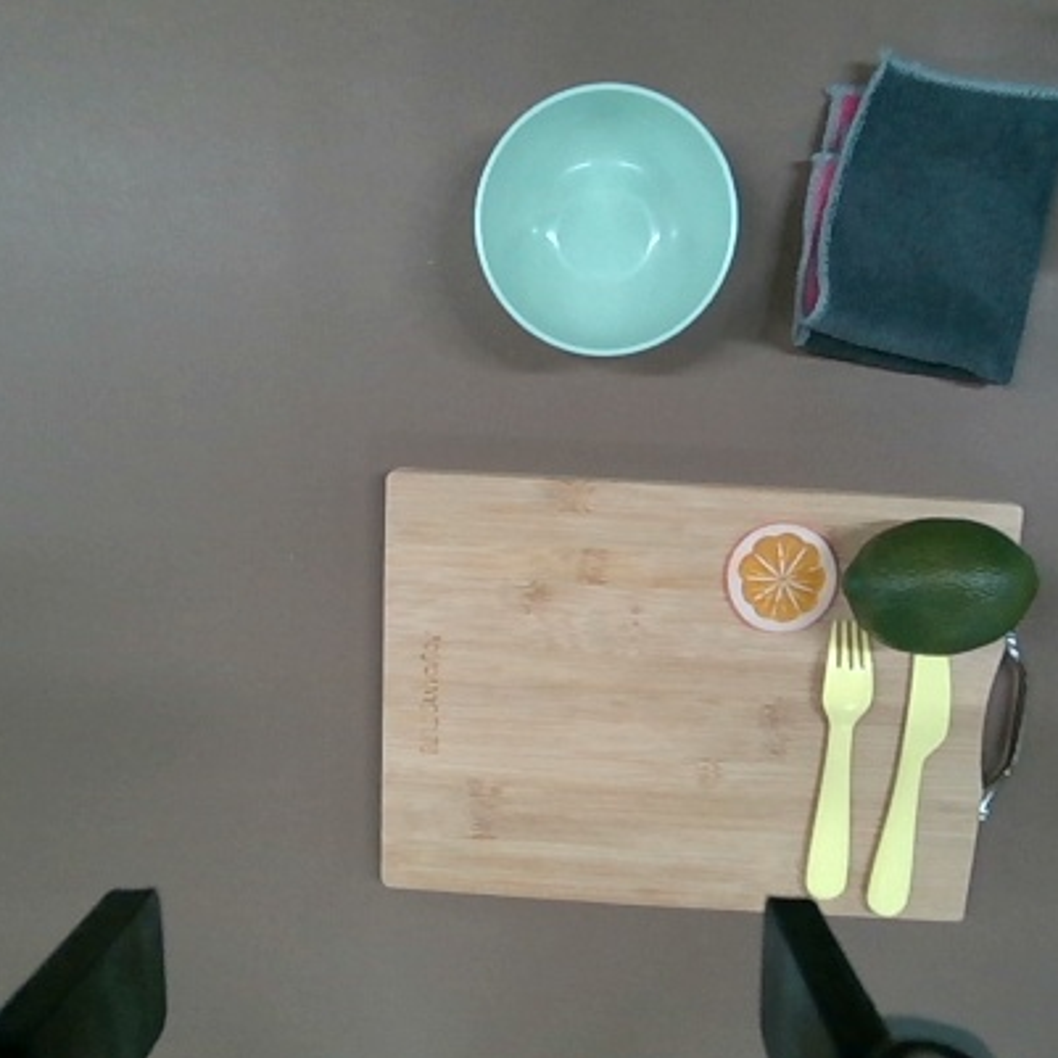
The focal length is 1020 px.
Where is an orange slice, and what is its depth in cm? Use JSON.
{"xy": [782, 571], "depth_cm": 52.7}
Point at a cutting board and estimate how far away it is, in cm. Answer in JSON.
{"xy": [600, 742], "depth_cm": 55.5}
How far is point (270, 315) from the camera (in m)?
0.532
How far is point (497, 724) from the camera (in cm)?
55.7
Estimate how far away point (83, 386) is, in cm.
54.4
